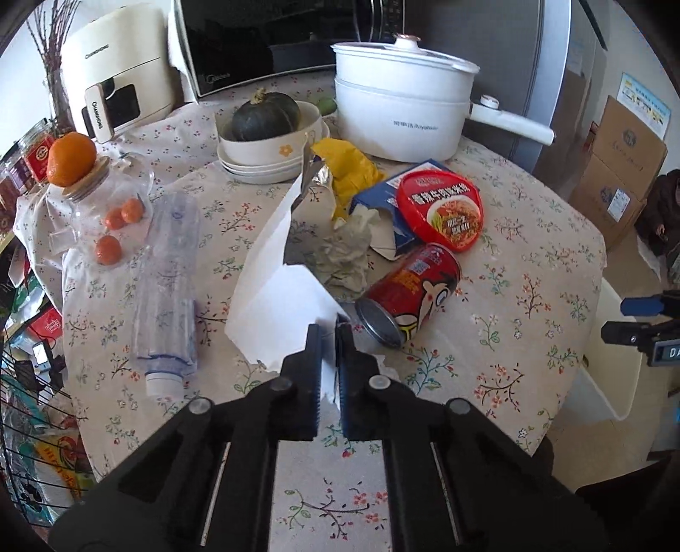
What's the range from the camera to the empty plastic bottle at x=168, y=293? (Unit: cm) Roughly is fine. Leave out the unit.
19
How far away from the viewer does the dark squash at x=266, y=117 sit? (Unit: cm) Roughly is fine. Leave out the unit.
29
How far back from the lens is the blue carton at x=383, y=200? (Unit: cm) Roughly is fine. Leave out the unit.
28
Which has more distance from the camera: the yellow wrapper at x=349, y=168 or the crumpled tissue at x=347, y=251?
yellow wrapper
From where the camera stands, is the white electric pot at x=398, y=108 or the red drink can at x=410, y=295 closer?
red drink can
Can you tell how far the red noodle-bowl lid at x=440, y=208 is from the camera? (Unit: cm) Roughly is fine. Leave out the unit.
25
